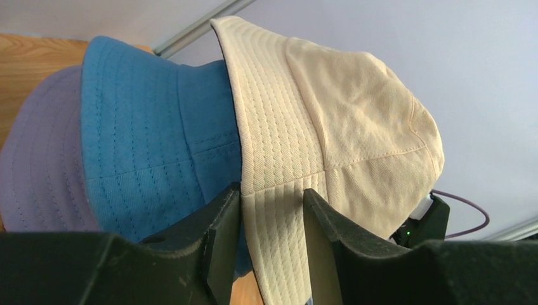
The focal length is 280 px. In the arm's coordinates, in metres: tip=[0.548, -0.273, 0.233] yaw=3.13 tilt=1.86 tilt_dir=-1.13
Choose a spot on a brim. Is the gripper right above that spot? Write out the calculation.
Brim: at (283, 155)
Where the gripper would land: (272, 189)
Gap right in the picture ≈ -0.013 m (as if seen from straight overhead; perspective puts the point's pixel right of the landing spot)
Gap up in the picture ≈ -0.001 m
Picture right, in the arm's axes = (cos(yaw), sin(yaw)) = (cos(3.13), sin(3.13)) = (-1.000, 0.012)
Picture up, in the arm's axes = (-sin(yaw), cos(yaw)) = (-0.012, -1.000)
Move = gap right × picture right + gap up × picture up = -0.013 × (-1.000, 0.012) + (-0.001) × (-0.012, -1.000) = (0.013, 0.001) m
New position = tip + move = (0.548, -0.273) + (0.013, 0.001) = (0.561, -0.272) m
Distance to move = √(0.013² + 0.001²) = 0.013 m
Lined up (within 0.02 m)? 0.013 < 0.02, so yes
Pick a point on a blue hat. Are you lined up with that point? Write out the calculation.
Blue hat: at (159, 135)
Where the gripper would land: (272, 189)
Gap right in the picture ≈ -0.057 m
Gap up in the picture ≈ 0.002 m
Picture right, in the arm's axes = (cos(yaw), sin(yaw)) = (cos(3.13), sin(3.13)) = (-1.000, 0.012)
Picture up, in the arm's axes = (-sin(yaw), cos(yaw)) = (-0.012, -1.000)
Move = gap right × picture right + gap up × picture up = -0.057 × (-1.000, 0.012) + 0.002 × (-0.012, -1.000) = (0.057, -0.003) m
New position = tip + move = (0.548, -0.273) + (0.057, -0.003) = (0.605, -0.276) m
Distance to move = √(0.057² + (-0.003)²) = 0.057 m
Lined up (within 0.02 m)? 0.057 ≥ 0.02, so no
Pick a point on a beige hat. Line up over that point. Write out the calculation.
Beige hat: at (339, 133)
Where the gripper would land: (272, 189)
Gap right in the picture ≈ 0.001 m
Gap up in the picture ≈ 0.024 m
Picture right, in the arm's axes = (cos(yaw), sin(yaw)) = (cos(3.13), sin(3.13)) = (-1.000, 0.012)
Picture up, in the arm's axes = (-sin(yaw), cos(yaw)) = (-0.012, -1.000)
Move = gap right × picture right + gap up × picture up = 0.001 × (-1.000, 0.012) + 0.024 × (-0.012, -1.000) = (-0.001, -0.024) m
New position = tip + move = (0.548, -0.273) + (-0.001, -0.024) = (0.547, -0.297) m
Distance to move = √((-0.001)² + (-0.024)²) = 0.024 m
Lined up before moving (within 0.02 m)? 0.024 ≥ 0.02, so no
